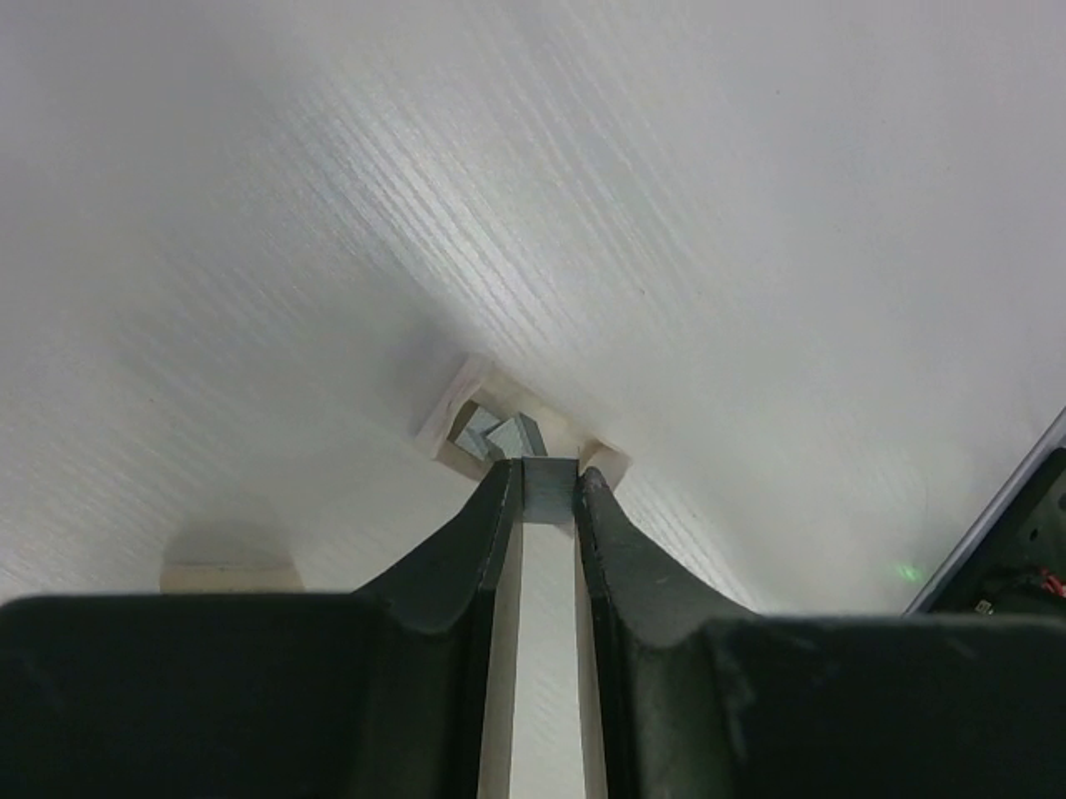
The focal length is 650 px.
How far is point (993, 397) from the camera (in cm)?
29.6
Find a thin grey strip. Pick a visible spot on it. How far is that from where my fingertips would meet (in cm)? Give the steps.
Where the fingertips would meet: at (545, 484), depth ≈ 14.9 cm
Thin grey strip: at (548, 486), depth ≈ 13.9 cm
Forward = object depth − fingertip depth = 13.9 − 14.9 = -1.0 cm
Right of the fingertips ≈ 0.1 cm
Down from the fingertips ≈ -0.1 cm
Straight-line distance = √(forward² + right² + down²) = √((-1.0)² + 0.1² + (-0.1)²) = 1.0 cm
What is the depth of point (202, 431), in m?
0.149
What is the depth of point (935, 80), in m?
0.232
